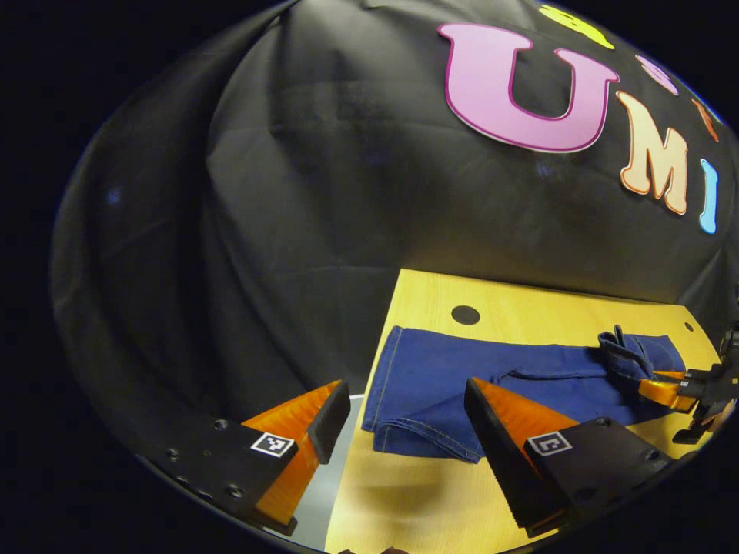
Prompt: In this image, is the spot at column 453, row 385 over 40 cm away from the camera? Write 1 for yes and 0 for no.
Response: 0

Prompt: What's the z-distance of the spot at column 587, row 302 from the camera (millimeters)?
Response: approx. 387 mm

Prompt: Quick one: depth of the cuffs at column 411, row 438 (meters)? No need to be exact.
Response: approx. 0.20 m

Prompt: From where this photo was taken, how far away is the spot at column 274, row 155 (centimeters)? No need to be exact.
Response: approx. 38 cm

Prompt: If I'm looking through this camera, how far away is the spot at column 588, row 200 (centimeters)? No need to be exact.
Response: approx. 29 cm

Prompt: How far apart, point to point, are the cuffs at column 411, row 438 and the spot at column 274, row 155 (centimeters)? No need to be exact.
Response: approx. 52 cm

